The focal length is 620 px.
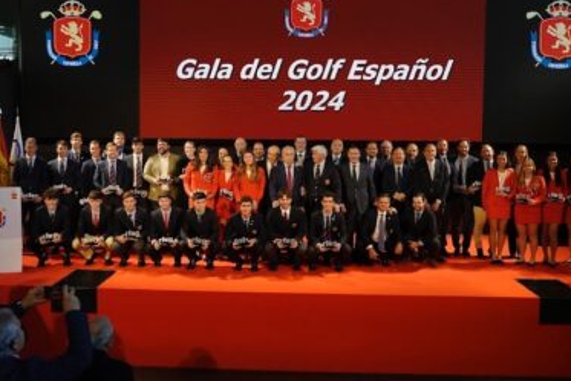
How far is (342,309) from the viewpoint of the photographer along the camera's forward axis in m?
6.60

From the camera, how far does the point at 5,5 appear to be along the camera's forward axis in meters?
12.6

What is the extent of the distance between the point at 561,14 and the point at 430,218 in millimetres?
4630

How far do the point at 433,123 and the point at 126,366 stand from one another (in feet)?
27.3

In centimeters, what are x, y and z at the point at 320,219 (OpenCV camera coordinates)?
(45, 37, 805)

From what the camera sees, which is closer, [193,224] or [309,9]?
[193,224]

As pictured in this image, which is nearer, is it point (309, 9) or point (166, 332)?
point (166, 332)

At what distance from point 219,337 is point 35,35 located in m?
6.68

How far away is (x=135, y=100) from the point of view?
10.5 metres

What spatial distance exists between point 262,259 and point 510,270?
3182mm

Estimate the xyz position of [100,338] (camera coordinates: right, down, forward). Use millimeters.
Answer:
(-1008, 806, 3367)

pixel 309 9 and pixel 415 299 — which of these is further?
pixel 309 9

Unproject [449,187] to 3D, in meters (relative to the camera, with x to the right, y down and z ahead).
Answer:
(2.31, -0.05, 8.85)

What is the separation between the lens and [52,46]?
1037 centimetres

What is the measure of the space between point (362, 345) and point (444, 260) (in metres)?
2.34

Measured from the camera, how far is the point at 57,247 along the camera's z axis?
338 inches

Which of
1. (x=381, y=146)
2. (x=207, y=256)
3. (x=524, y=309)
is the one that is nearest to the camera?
(x=524, y=309)

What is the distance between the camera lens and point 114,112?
1058 centimetres

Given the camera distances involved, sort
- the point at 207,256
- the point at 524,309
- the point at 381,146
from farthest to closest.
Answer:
the point at 381,146
the point at 207,256
the point at 524,309

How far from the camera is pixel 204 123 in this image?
34.8 feet

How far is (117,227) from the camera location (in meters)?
8.09

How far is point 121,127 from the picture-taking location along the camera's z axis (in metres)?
10.6

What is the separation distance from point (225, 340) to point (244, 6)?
601 centimetres
